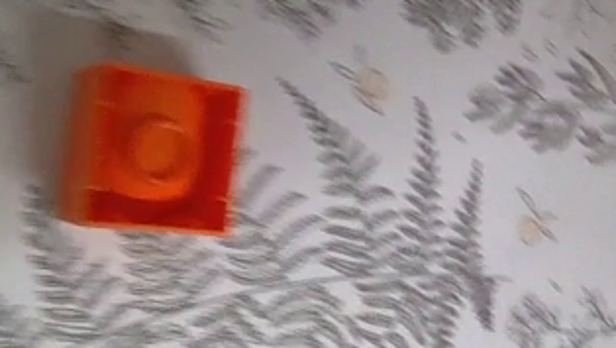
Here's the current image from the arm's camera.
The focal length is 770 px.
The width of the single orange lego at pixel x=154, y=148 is 3.6 cm.
